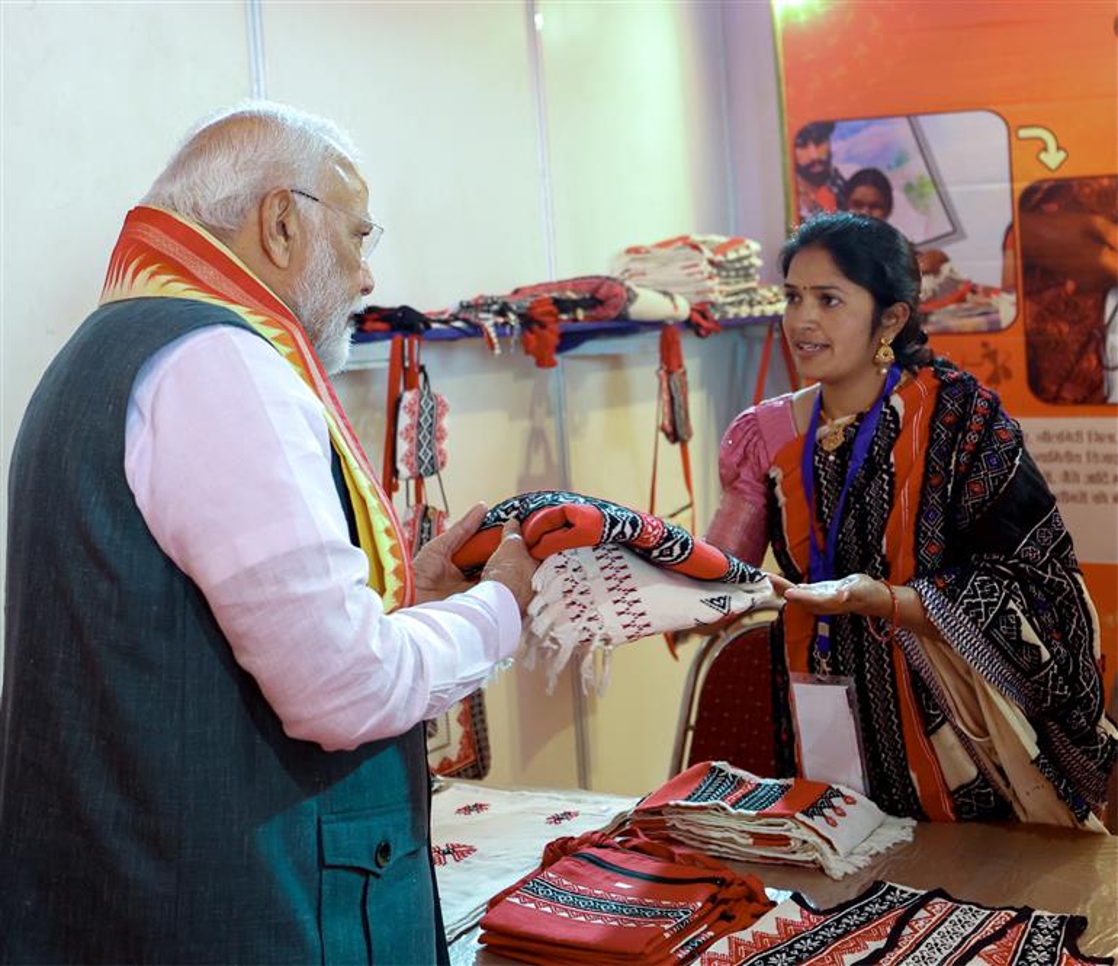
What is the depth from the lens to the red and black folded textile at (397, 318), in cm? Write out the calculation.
Opposite edges: (354, 320), (430, 320)
True size across the line of sight ~ 16.2 cm
Apparent size = 430 - 354 = 76 px
Focal length ~ 1410 px
Distance from the camera = focal length * true size / apparent size = 1410 * 16.2 / 76 = 300.6 cm
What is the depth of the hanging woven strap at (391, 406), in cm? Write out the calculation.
Opposite edges: (398, 336), (388, 495)
True size across the line of sight ~ 34.7 cm
Apparent size = sqrt((398 - 388)**2 + (495 - 336)**2) = 159 px
Distance from the camera = focal length * true size / apparent size = 1410 * 34.7 / 159 = 307.7 cm
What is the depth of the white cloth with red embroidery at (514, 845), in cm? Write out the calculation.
Opposite edges: (447, 941), (632, 799)
True size across the line of sight ~ 38.1 cm
Apparent size = sqrt((632 - 447)**2 + (941 - 799)**2) = 233 px
Distance from the camera = focal length * true size / apparent size = 1410 * 38.1 / 233 = 230.6 cm
